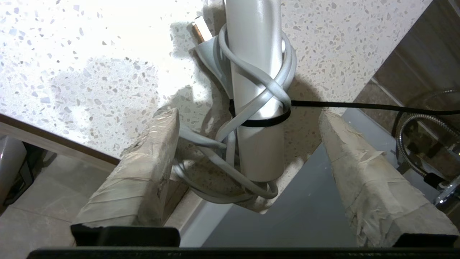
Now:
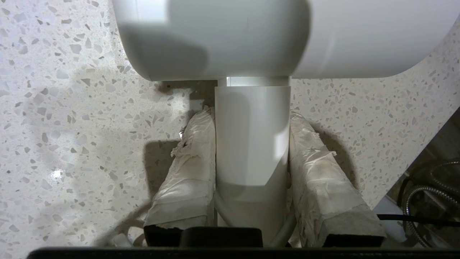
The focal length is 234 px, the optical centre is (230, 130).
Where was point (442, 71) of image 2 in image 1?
out of view
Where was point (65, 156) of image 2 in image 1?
[98, 49]
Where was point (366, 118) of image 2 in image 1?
[344, 14]
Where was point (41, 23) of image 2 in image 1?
out of view
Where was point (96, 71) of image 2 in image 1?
out of view
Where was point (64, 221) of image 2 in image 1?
[102, 105]
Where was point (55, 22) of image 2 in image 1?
out of view
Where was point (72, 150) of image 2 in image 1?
[102, 44]
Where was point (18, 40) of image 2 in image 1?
out of view
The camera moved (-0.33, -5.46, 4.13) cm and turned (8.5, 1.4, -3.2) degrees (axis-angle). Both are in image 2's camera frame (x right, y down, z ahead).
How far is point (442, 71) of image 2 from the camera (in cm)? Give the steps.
Match in image 1: out of view, so can't triangulate
Estimated depth ≈ 17.5 cm
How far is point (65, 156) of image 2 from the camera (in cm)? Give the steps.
Match in image 1: (98, 49)
Lens distortion: small
Without the rotation = (98, 49) rotated by (-8.5, -1.4, 3.2) degrees = (100, 78)
Parallax in y = 78 - 156 = -78 px
Pixels from centre = 78 - 130 = -52 px
Depth = (focal length × move down - pixels from centre × move ahead) / parallax = (234 × (-5.46) - (-52) × 4.13) / (-78) = (-1277.64 - (-214.76)) / (-78) = -1062.88 / (-78) = 13.6 cm
